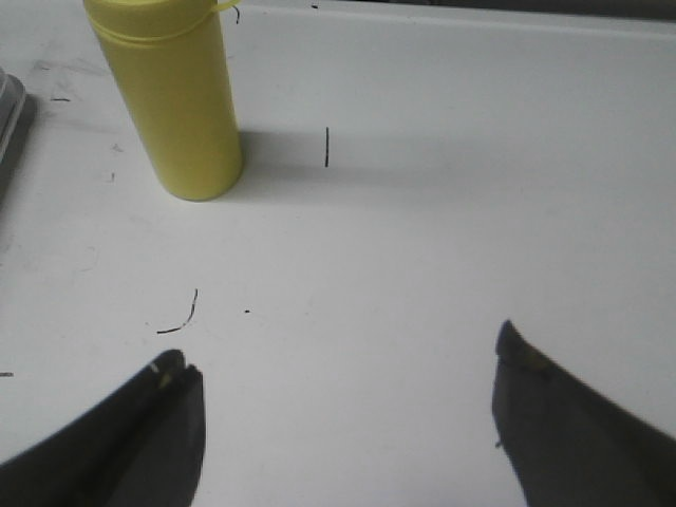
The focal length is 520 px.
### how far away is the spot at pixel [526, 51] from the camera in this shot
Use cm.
46.9 cm

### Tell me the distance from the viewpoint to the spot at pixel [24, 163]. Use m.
0.378 m

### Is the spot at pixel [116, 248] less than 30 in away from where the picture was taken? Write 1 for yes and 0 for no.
1

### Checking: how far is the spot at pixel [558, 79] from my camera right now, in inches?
17.9 in

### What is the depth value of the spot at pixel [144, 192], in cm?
37.4 cm

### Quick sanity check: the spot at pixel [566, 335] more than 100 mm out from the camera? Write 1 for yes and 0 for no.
1

